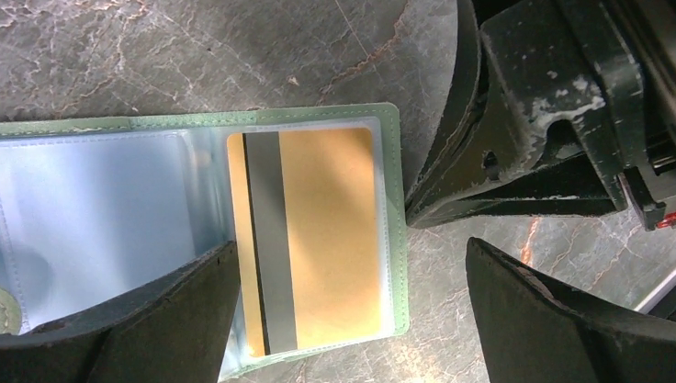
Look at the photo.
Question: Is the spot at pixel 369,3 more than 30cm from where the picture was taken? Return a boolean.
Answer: False

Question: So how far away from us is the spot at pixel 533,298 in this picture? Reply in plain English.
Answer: It's about 9cm away.

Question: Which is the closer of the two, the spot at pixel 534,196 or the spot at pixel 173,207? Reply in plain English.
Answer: That's the spot at pixel 534,196.

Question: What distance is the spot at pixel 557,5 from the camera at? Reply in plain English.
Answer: Roughly 6cm from the viewpoint.

